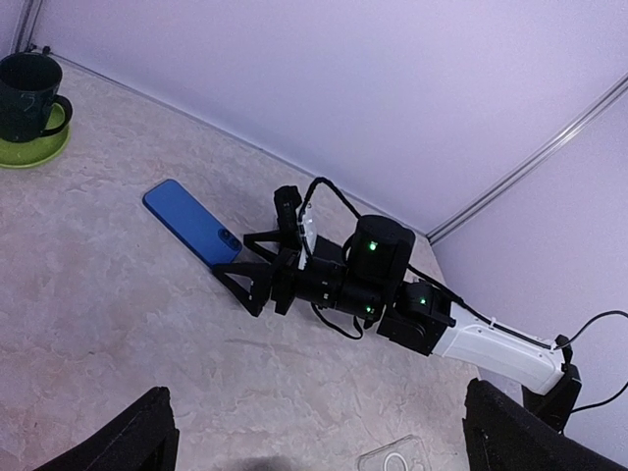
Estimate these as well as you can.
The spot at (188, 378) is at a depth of 13 in.
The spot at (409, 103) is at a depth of 27 in.
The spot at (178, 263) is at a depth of 16 in.
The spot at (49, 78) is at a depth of 12 in.
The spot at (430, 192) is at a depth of 37 in.
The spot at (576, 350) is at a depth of 26 in.
